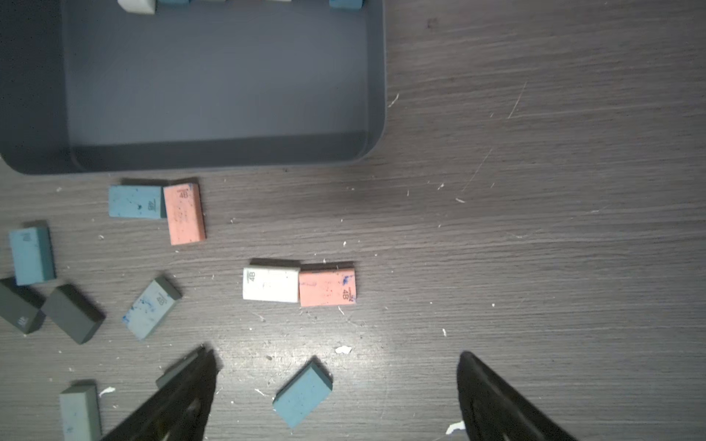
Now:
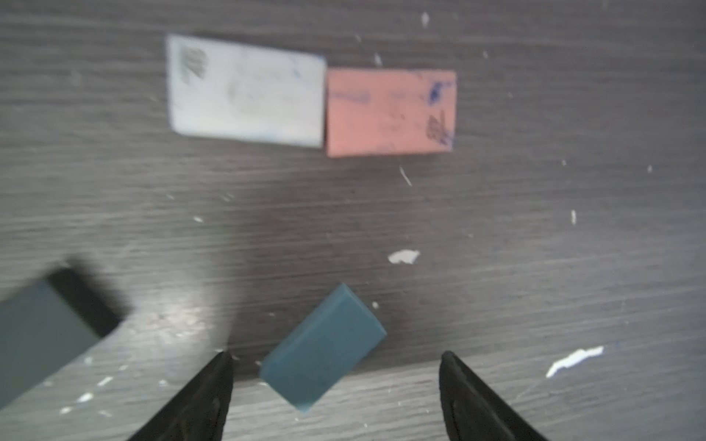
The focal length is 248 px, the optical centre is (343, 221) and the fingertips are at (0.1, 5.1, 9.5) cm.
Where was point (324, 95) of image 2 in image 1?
[298, 284]
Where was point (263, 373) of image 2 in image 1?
[274, 404]
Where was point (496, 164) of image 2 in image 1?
[389, 304]
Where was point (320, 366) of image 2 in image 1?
[299, 404]
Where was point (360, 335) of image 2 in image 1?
[319, 390]
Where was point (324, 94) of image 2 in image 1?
[298, 284]
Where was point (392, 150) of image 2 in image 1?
[327, 304]
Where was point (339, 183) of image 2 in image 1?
[309, 314]
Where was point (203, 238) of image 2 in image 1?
[251, 337]
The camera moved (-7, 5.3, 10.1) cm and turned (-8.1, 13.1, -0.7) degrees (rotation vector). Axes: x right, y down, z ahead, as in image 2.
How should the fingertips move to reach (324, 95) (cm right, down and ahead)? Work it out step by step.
In image 1: (298, 284)
Lens distortion: small, but non-square pixels can throw off triangulation
Estimated depth ≈ 7.6 cm
Right of the camera ≈ -0.6 cm
Down from the camera ≈ -3.6 cm
Offset = (right, down, depth) - fingertips = (-0.6, -3.6, 7.6) - (0.1, 5.1, 9.5) = (-0.7, -8.7, -1.9) cm
Between the fingers? no
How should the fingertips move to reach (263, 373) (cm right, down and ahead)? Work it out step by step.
In image 1: (274, 404)
Lens distortion: small
With the camera's turn undone = (274, 404) rotated by (8.1, -13.1, 0.7) degrees = (215, 367)
Parallax in x = 215 - 263 = -48 px
Pixels from centre = 215 - 343 = -128 px
Depth = (focal length × move right - pixels from centre × move ahead) / parallax = (248 × (-7) - (-128) × 10.1) / (-48) = (-1736 - (-1292.8)) / (-48) = -443.2 / (-48) = 9.2 cm
Right of the camera ≈ -2.9 cm
Down from the camera ≈ 5.3 cm
Offset = (right, down, depth) - fingertips = (-2.9, 5.3, 9.2) - (0.1, 5.1, 9.5) = (-3.0, 0.2, -0.3) cm
Between the fingers? maybe
